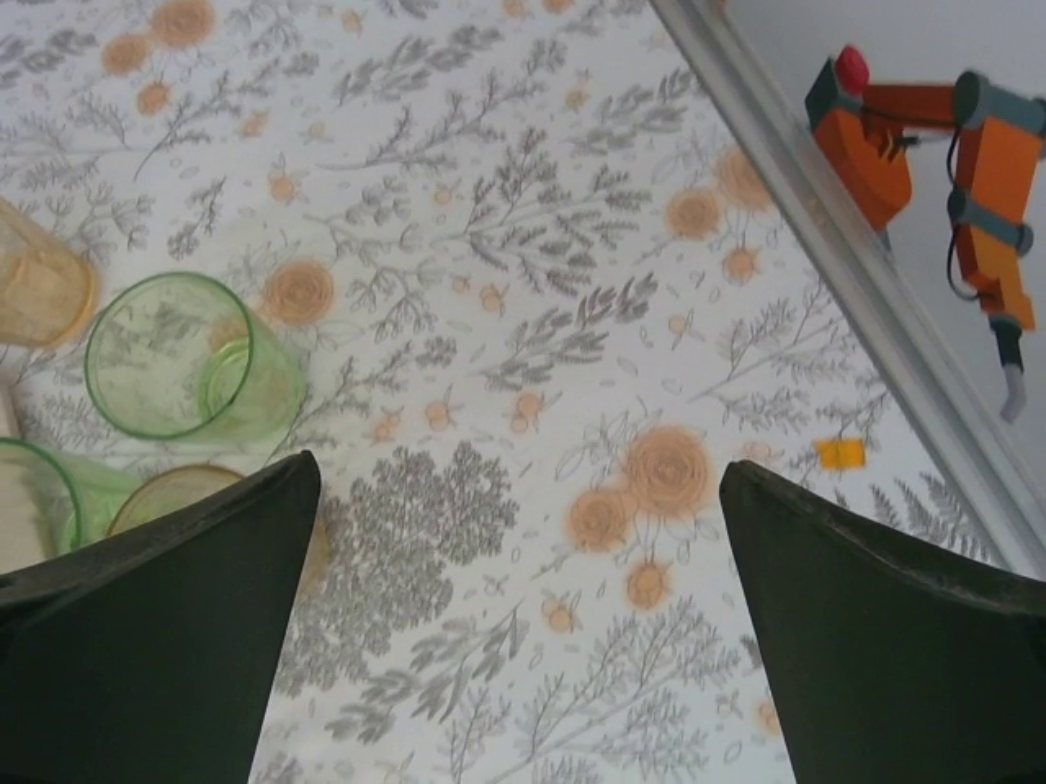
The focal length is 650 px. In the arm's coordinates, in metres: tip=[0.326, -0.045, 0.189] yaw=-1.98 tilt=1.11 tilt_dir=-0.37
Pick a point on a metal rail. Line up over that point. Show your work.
Metal rail: at (1001, 494)
Where the gripper would land: (552, 511)
Gap right in the picture ≈ 0.224 m
Gap up in the picture ≈ 0.009 m
Picture right, in the arm's axes = (cos(yaw), sin(yaw)) = (cos(-1.98), sin(-1.98)) = (-0.398, -0.917)
Picture up, in the arm's axes = (-sin(yaw), cos(yaw)) = (0.917, -0.398)
Move = gap right * picture right + gap up * picture up = 0.224 * (-0.398, -0.917) + 0.009 * (0.917, -0.398) = (-0.081, -0.209) m
New position = tip + move = (0.326, -0.045) + (-0.081, -0.209) = (0.245, -0.254) m
Length of the move = sqrt((-0.081)^2 + (-0.209)^2) = 0.224 m
Lined up before the move (within 0.02 m)? 0.224 >= 0.02, so no
